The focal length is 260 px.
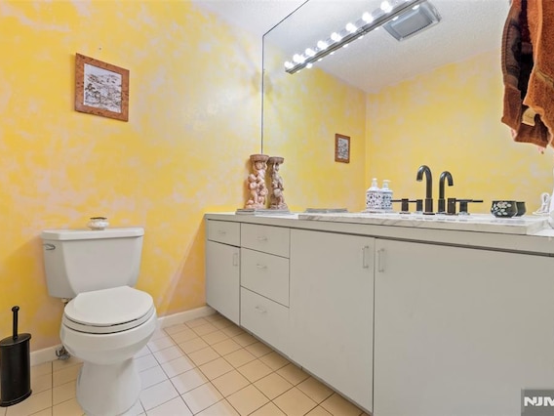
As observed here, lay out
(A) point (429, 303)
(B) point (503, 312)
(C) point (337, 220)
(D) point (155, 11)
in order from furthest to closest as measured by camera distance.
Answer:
(D) point (155, 11) > (C) point (337, 220) > (A) point (429, 303) > (B) point (503, 312)

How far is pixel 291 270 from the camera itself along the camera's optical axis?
49.8 inches

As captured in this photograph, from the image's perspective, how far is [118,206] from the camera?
5.13 ft

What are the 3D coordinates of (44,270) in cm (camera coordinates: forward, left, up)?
(133, 121, -32)

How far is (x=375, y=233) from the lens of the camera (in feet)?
3.06

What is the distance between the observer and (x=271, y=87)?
7.53ft

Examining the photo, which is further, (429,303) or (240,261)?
(240,261)

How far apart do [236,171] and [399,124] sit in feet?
3.97

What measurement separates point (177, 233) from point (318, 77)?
169 centimetres

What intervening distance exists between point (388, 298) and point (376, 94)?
151 centimetres

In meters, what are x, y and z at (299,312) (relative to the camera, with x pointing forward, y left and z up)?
(1.22, -0.10, -0.48)

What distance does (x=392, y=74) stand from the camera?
1775mm

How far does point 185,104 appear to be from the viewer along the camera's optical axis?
184cm

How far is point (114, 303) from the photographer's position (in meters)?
1.14

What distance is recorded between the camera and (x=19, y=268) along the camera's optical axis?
50.4 inches

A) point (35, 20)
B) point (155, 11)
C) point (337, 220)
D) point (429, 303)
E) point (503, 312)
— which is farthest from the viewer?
point (155, 11)

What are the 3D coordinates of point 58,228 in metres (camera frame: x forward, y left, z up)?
(1.37, 1.17, -0.11)

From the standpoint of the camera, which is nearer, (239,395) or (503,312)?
(503,312)

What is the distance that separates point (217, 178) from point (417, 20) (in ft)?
5.31

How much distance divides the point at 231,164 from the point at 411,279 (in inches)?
61.5

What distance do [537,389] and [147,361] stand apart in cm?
156

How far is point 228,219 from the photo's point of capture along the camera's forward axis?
66.7 inches

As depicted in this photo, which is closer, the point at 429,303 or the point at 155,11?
the point at 429,303
